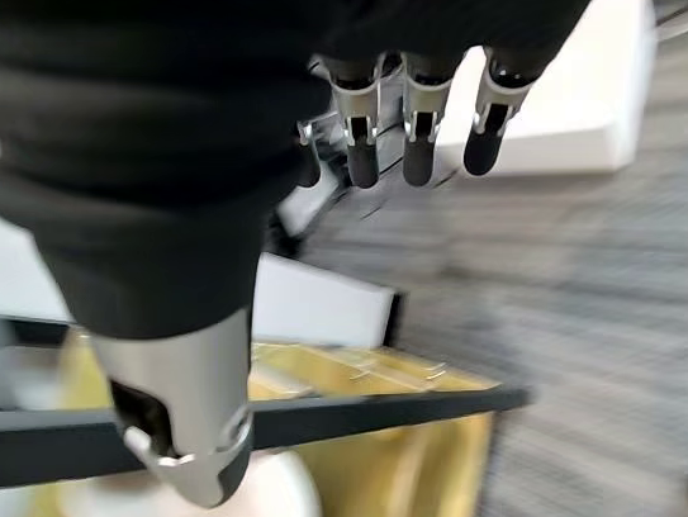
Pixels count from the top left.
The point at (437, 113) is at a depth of 158mm.
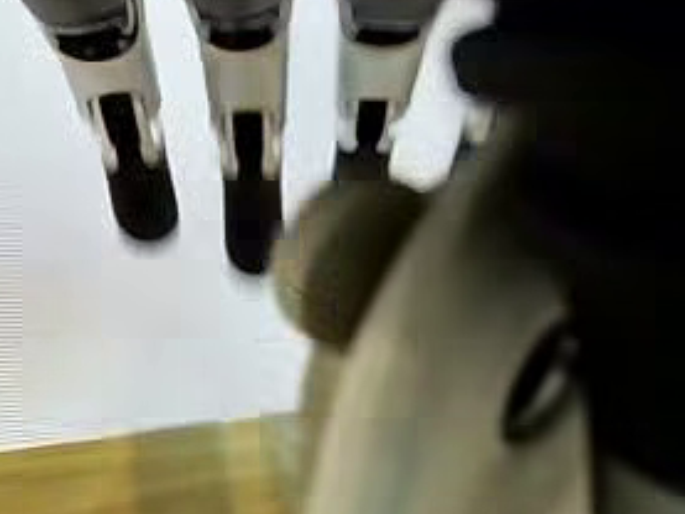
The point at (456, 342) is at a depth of 69mm.
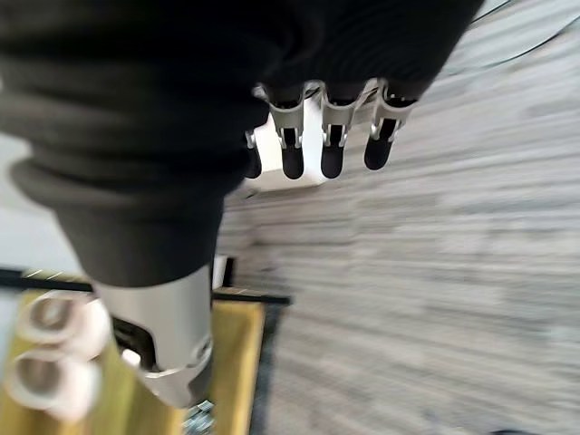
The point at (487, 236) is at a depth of 536mm.
